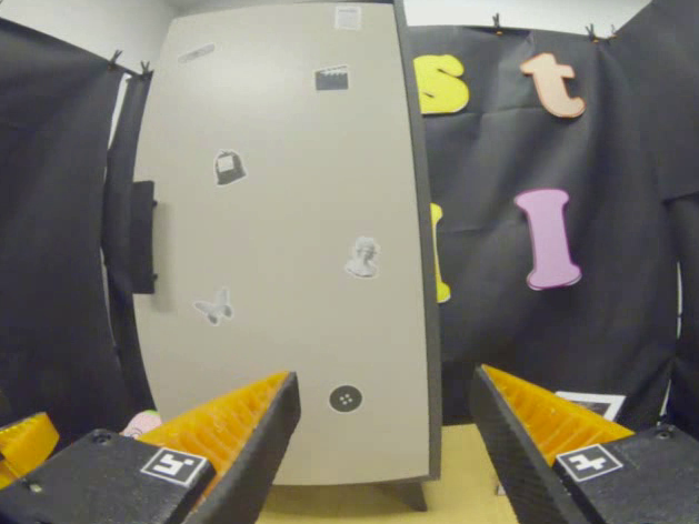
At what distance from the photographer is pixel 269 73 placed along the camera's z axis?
40.5 centimetres

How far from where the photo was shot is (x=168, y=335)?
1.331 ft

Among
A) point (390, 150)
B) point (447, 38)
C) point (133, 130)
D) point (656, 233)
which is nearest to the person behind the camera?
point (390, 150)

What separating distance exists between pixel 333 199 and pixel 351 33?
0.924 ft

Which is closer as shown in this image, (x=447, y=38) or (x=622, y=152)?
(x=622, y=152)

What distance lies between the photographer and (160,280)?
406 mm

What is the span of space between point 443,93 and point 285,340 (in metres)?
0.93

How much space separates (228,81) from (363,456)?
23.07 inches

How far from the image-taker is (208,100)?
1.329ft

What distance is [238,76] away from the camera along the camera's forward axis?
405 mm

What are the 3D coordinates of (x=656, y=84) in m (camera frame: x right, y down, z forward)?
(0.930, -0.597, 0.647)

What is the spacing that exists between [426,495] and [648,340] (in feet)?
2.62

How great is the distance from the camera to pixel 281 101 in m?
0.40

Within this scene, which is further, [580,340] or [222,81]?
[580,340]

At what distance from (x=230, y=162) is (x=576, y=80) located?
1.11 meters

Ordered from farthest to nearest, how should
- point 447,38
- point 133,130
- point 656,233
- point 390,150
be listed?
point 133,130, point 447,38, point 656,233, point 390,150

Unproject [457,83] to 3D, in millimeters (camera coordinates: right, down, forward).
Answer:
(326, -620, 934)

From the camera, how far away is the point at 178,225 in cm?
40.6

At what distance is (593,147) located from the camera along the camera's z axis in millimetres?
808

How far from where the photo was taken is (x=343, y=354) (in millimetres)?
398

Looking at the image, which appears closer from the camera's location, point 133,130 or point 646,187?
point 646,187

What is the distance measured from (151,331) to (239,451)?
0.39m

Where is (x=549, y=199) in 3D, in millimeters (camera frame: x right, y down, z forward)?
(544, -188, 849)
